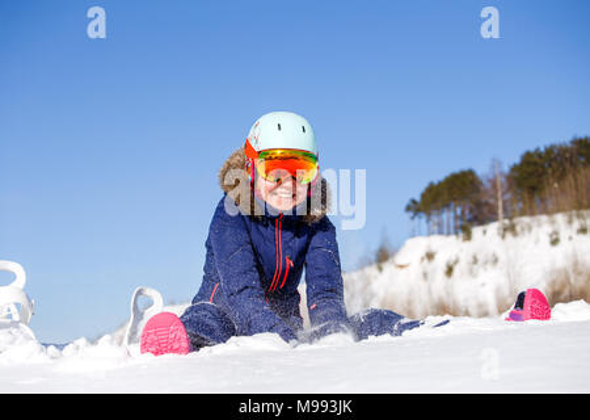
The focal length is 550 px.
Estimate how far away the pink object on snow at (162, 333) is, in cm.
204.5
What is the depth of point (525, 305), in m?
2.91
